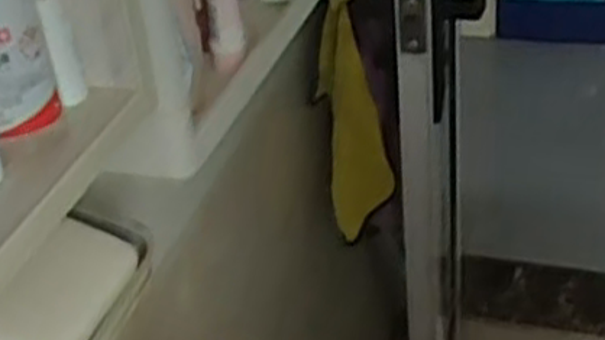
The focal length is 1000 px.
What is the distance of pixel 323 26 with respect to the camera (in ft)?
3.283

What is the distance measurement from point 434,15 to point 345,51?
213mm

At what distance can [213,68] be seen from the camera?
669mm

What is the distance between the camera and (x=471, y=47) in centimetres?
232.2

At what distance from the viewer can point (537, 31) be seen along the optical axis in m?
2.418

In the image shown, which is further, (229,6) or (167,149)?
(229,6)

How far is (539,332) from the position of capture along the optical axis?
1693 millimetres

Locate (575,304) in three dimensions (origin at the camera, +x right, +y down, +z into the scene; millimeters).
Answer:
(475, 234, 1754)

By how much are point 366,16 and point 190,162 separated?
45.0 cm

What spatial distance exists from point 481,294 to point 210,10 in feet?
3.945

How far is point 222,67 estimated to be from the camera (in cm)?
67.6

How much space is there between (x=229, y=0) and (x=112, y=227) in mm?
174

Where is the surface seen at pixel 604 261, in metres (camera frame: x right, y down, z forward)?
(0.721, 0.217, 2.405)

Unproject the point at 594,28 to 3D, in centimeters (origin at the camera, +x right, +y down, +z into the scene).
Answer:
(67.1, -32.6, 229.9)

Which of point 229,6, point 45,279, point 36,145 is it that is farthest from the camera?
point 229,6

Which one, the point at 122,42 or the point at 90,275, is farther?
the point at 90,275

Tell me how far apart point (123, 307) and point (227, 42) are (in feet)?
0.660

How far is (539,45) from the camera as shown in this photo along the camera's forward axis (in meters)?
2.358

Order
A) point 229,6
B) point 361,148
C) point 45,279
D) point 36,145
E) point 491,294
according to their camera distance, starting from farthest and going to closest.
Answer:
1. point 491,294
2. point 361,148
3. point 229,6
4. point 45,279
5. point 36,145

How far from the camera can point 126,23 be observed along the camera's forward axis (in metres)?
0.489

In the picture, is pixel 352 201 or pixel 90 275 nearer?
pixel 90 275

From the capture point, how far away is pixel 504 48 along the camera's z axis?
2397 mm

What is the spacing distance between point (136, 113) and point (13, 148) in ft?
0.235
